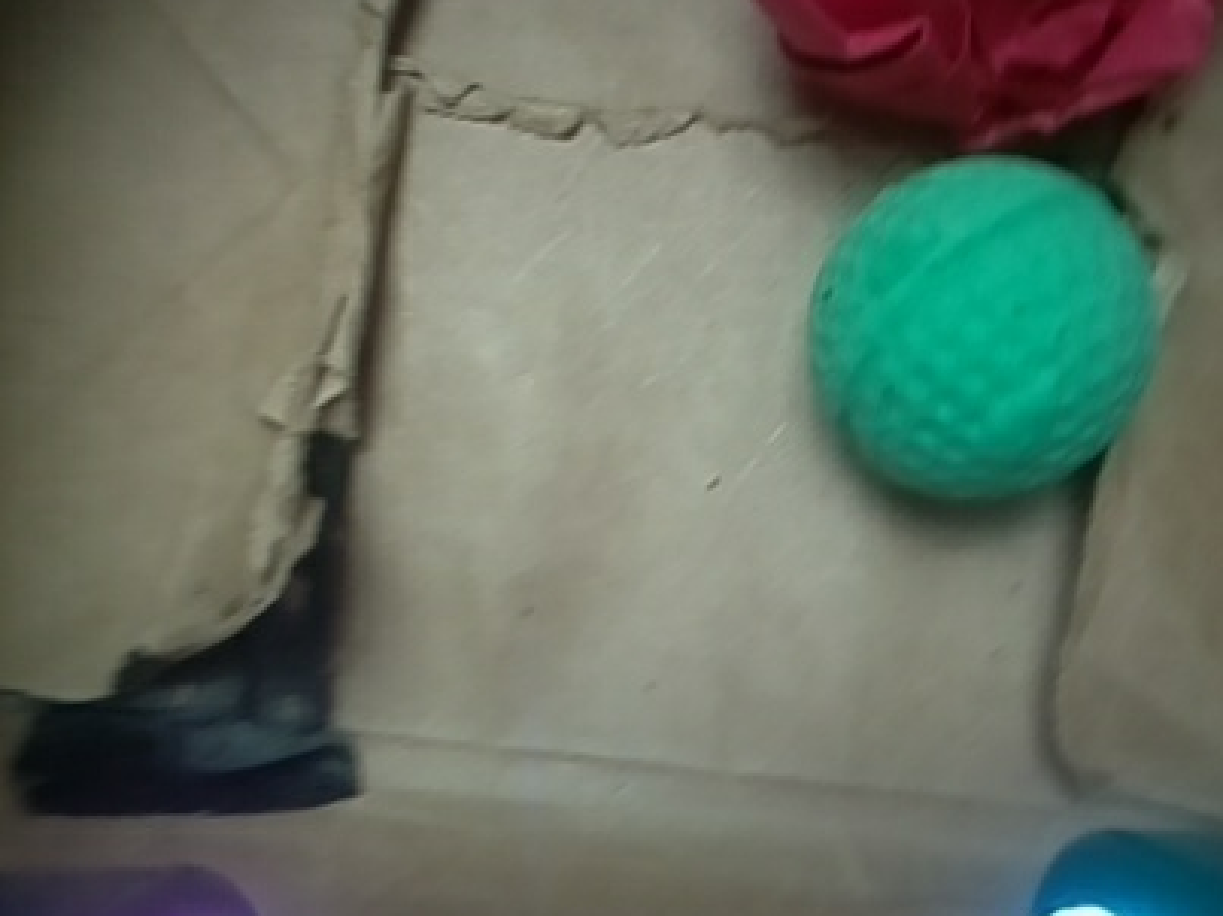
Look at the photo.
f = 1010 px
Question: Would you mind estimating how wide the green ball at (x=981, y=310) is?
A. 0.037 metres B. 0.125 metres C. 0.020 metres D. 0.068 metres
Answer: A

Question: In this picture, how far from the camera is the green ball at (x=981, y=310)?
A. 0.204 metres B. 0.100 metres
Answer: B

